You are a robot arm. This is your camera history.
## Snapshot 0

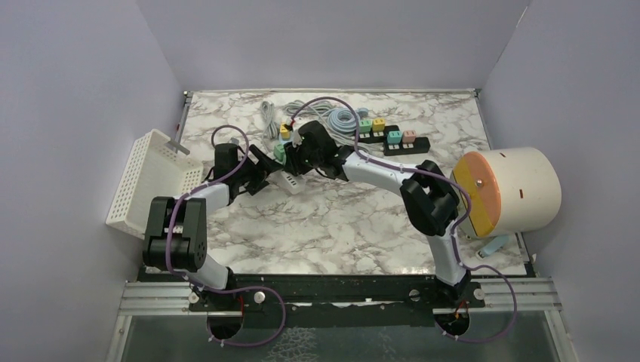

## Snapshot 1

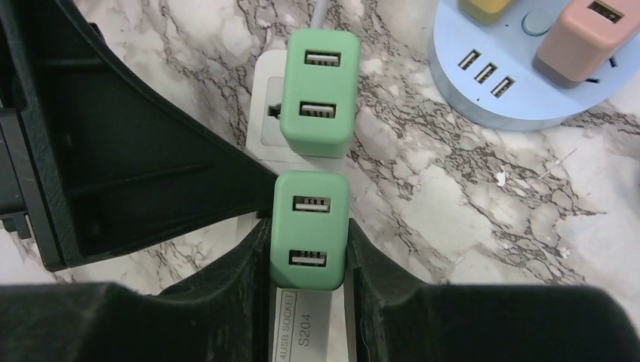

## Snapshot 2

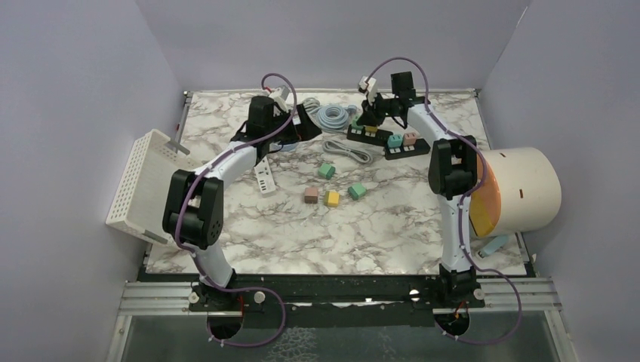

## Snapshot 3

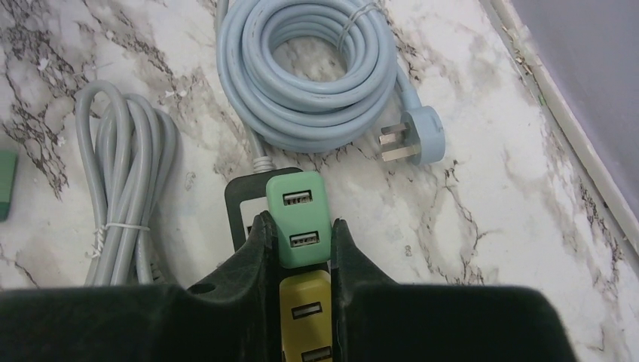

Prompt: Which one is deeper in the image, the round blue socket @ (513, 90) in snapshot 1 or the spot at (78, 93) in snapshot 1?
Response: The round blue socket @ (513, 90) in snapshot 1

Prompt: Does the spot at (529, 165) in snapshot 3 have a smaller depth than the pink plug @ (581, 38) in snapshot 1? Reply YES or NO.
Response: NO

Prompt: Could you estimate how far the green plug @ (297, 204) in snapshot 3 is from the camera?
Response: 5.5 in

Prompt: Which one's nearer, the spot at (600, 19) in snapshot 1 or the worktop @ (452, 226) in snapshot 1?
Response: The spot at (600, 19) in snapshot 1

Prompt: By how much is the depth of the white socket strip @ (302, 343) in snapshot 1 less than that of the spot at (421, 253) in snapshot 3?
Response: 2.4 in

